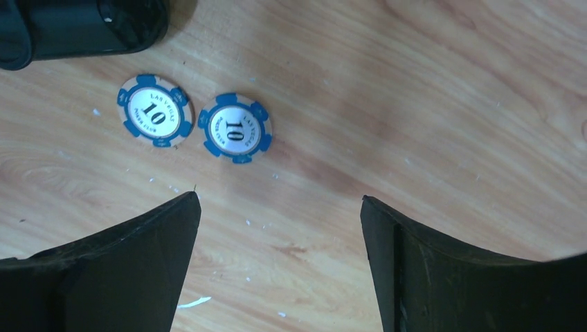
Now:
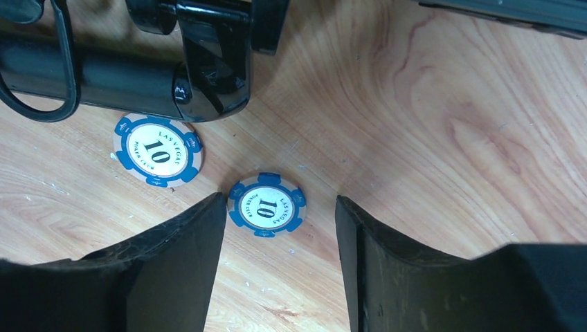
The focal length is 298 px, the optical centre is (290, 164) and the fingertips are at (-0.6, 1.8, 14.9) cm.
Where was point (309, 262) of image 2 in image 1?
[296, 185]
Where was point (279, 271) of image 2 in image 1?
[272, 202]
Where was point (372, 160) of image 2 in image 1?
[314, 53]
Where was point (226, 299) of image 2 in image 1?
[234, 244]
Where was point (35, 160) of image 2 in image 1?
[41, 131]
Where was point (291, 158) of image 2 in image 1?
[239, 72]
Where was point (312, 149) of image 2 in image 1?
[255, 58]
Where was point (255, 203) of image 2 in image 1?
[223, 127]
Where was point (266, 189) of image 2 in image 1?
[227, 109]
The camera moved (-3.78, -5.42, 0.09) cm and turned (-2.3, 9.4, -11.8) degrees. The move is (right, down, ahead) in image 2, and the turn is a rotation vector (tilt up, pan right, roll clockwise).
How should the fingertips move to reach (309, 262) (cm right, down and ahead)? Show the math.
Match in image 1: (296, 185)
Lens distortion: small
Without the rotation = (296, 185) rotated by (2.3, -9.4, 11.8) degrees = (244, 169)
Shift in y = 169 - 262 = -93 px
Pixels from centre = 169 - 164 = 5 px
Depth = (focal length * move down - pixels from centre * move ahead) / shift = (298 * (-5.42) - 5 * 0.09) / (-93) = (-1615.16 - 0.45) / (-93) = -1615.61 / (-93) = 17.4 cm
Right of the camera = (x - centre x) * depth / focal length = (309 - 290) * 17.4 / 298 = 1.1 cm
Down from the camera = (y - centre y) * depth / focal length = (262 - 164) * 17.4 / 298 = 5.7 cm
Offset = (right, down, depth) - fingertips = (1.1, 5.7, 17.4) - (-0.6, 1.8, 14.9) = (1.7, 3.9, 2.5) cm
If I closed now, would that point be between the fingertips? no
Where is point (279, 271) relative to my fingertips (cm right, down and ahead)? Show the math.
Match in image 1: (272, 202)
Lens distortion: small
Without the rotation = (272, 202) rotated by (2.3, -9.4, 11.8) degrees = (216, 181)
Shift in y = 181 - 271 = -90 px
Pixels from centre = 181 - 164 = 17 px
Depth = (focal length * move down - pixels from centre * move ahead) / shift = (298 * (-5.42) - 17 * 0.09) / (-90) = (-1615.16 - 1.53) / (-90) = -1616.69 / (-90) = 18.0 cm
Right of the camera = (x - centre x) * depth / focal length = (279 - 290) * 18.0 / 298 = -0.7 cm
Down from the camera = (y - centre y) * depth / focal length = (271 - 164) * 18.0 / 298 = 6.5 cm
Offset = (right, down, depth) - fingertips = (-0.7, 6.5, 18.0) - (-0.6, 1.8, 14.9) = (-0.1, 4.7, 3.1) cm
If I closed now, would that point be between the fingertips? no
